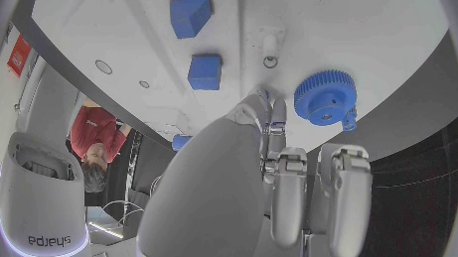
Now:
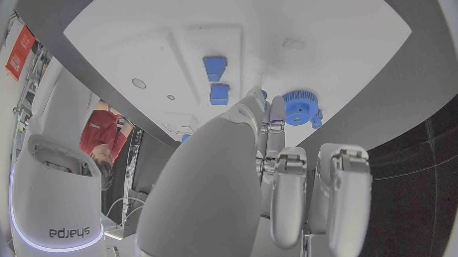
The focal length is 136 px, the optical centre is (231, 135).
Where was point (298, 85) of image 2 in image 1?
[330, 63]
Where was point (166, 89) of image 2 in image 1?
[136, 73]
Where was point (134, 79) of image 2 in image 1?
[97, 62]
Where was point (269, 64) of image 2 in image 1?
[290, 18]
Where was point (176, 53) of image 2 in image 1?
[134, 6]
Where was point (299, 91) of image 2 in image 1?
[330, 72]
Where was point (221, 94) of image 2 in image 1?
[207, 71]
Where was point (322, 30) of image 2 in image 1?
out of view
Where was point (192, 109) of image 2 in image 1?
[177, 102]
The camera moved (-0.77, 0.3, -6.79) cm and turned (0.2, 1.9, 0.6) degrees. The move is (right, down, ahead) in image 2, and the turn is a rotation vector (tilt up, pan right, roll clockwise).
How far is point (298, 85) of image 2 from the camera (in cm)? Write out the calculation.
In image 1: (330, 63)
Lens distortion: too large to triangulate
Depth ≈ 15.6 cm
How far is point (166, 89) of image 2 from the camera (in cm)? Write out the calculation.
In image 1: (136, 73)
Lens distortion: too large to triangulate
Depth ≈ 17.8 cm
